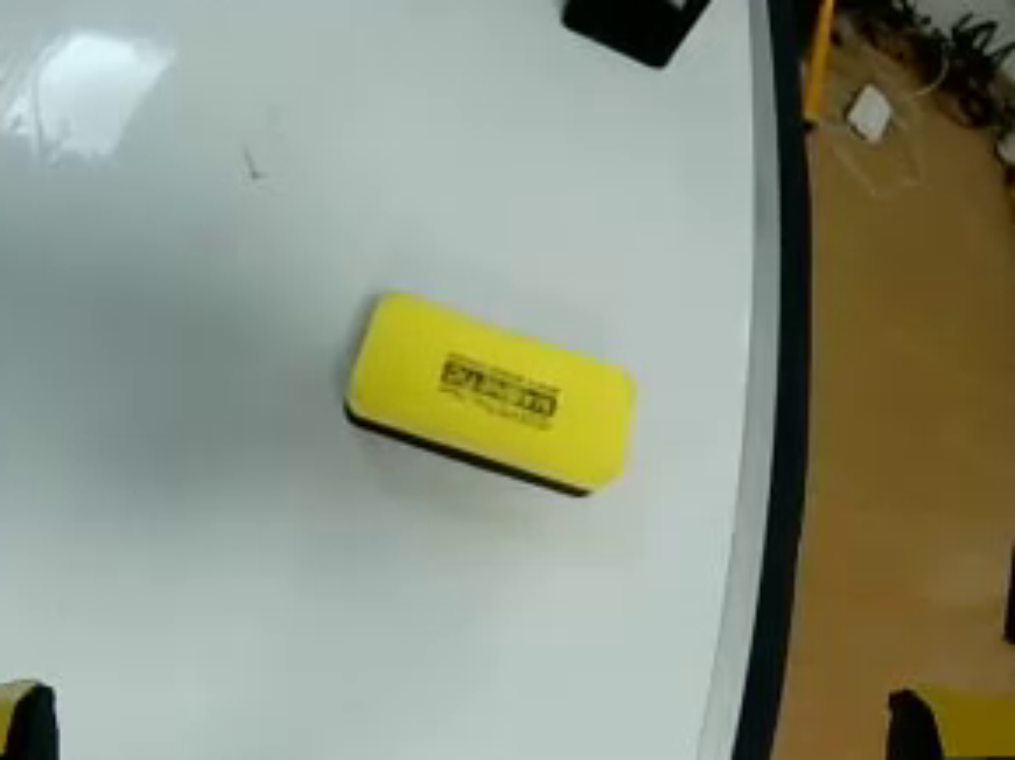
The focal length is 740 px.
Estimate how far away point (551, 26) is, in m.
0.406
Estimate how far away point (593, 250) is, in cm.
34.8
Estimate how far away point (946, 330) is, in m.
1.527
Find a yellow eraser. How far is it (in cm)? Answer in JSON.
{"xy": [449, 383], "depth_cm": 27.6}
